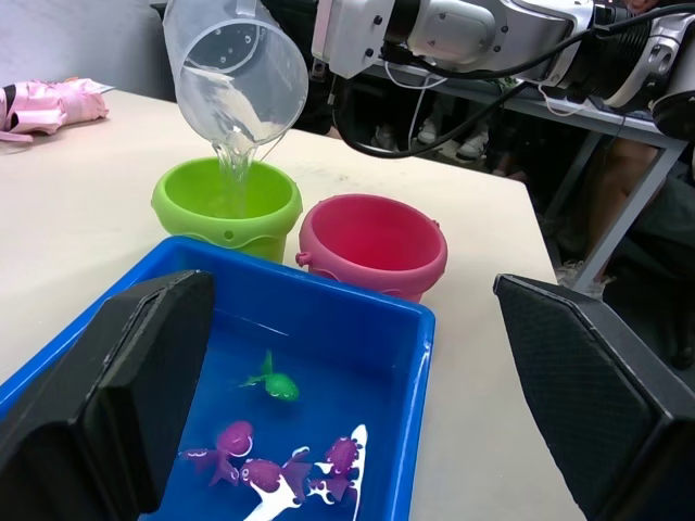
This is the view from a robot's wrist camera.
**Question:** How far away from the viewer does the spot at (127, 433) sit, in cm?
**Answer:** Roughly 5.8 cm

**Question:** is the spot at (365, 318) nearer to camera compared to the spot at (20, 134)
(Y/N)
**Answer:** Y

**Question:** Under 45 cm from the camera, the toy fish @ (273, 383)? (Y/N)
**Answer:** Y

